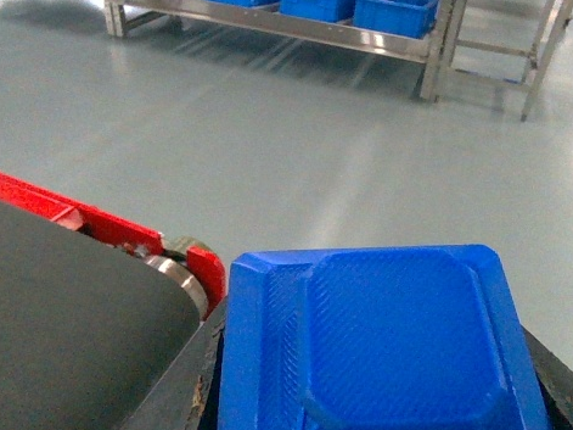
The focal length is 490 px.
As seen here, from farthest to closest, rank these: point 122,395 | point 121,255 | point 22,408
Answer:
point 121,255
point 122,395
point 22,408

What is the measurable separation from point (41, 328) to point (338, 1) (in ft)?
7.882

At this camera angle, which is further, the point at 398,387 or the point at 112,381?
the point at 112,381

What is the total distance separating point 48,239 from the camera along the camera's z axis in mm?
475

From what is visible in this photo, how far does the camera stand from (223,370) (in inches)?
2.83

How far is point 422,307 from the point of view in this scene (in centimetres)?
7.0

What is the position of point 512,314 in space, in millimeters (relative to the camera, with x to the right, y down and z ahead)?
(34, 15, 73)

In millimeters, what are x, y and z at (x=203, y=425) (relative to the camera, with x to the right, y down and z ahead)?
(-11, 28, 66)

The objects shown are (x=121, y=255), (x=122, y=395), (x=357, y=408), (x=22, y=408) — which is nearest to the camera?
(x=357, y=408)

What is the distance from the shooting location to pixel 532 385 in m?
0.070

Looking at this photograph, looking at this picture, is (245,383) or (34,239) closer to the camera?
(245,383)

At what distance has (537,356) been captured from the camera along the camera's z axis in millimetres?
77

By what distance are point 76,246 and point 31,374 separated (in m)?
0.134

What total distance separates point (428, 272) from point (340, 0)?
263.5 cm

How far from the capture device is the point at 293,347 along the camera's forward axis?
68 millimetres

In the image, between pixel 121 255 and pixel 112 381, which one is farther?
pixel 121 255

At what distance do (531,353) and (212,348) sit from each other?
0.051 meters

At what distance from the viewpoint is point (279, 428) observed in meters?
0.064

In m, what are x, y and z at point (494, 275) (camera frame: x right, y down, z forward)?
(0.032, 0.009, 0.074)

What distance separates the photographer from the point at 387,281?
7.2cm

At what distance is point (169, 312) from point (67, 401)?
11.0 cm

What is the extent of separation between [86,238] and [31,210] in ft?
0.272

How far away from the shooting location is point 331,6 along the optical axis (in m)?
2.454
